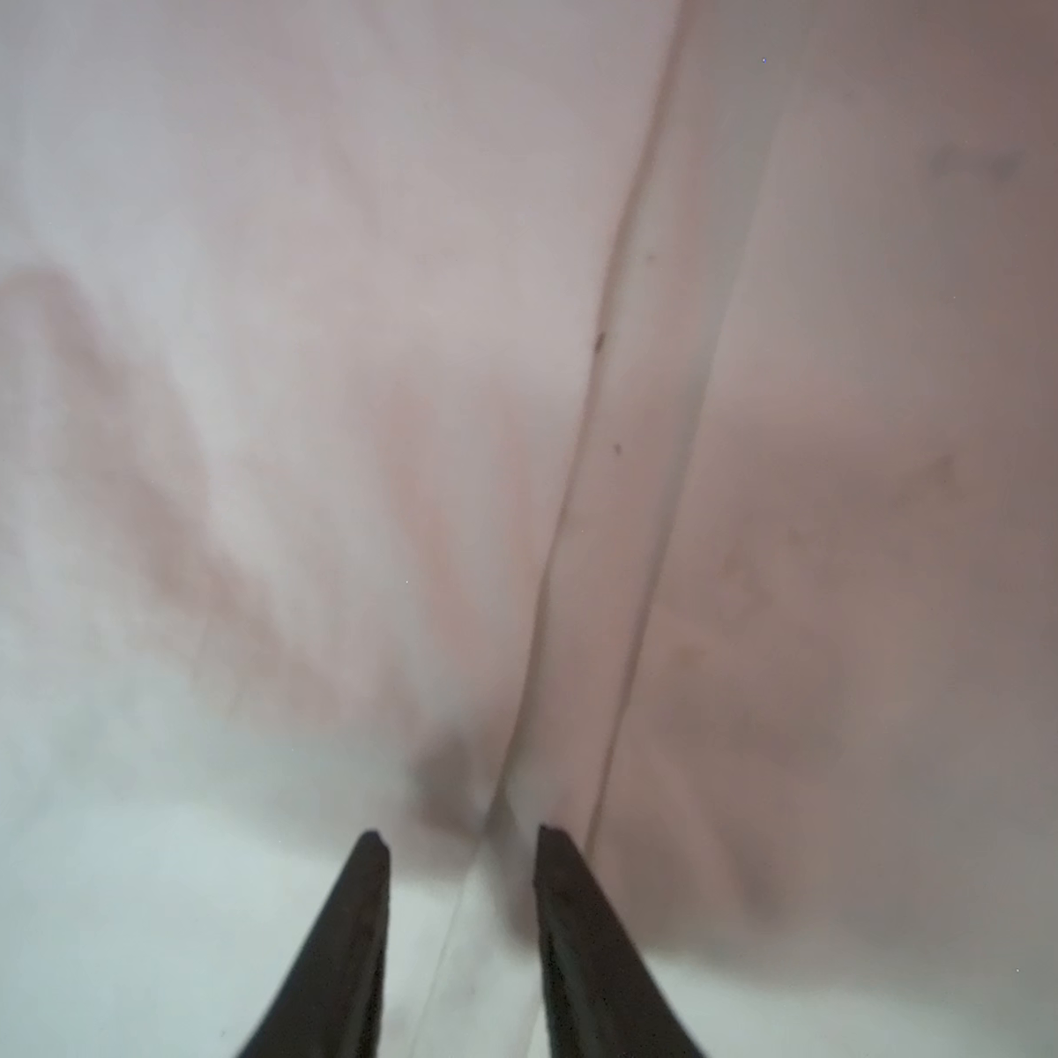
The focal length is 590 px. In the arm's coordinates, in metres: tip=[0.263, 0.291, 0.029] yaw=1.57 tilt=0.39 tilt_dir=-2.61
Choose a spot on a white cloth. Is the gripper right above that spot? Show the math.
White cloth: pixel (927, 578)
Spot straight below the gripper: (473, 794)
Offset right in the image ~ 0.072 m
Offset up in the image ~ 0.042 m
Image right, in the arm's axes = (cos(yaw), sin(yaw)) = (cos(1.57), sin(1.57)) = (0.001, 1.000)
Image up, in the arm's axes = (-sin(yaw), cos(yaw)) = (-1.000, 0.001)
Move = offset right * image right + offset up * image up = 0.072 * (0.001, 1.000) + 0.042 * (-1.000, 0.001) = (-0.042, 0.072) m
Target = tip + move = (0.263, 0.291) + (-0.042, 0.072) = (0.221, 0.363) m
Distance to move = sqrt((-0.042)**2 + 0.072**2) = 0.083 m
Lined up (within 0.02 m)? 0.083 >= 0.02, so no
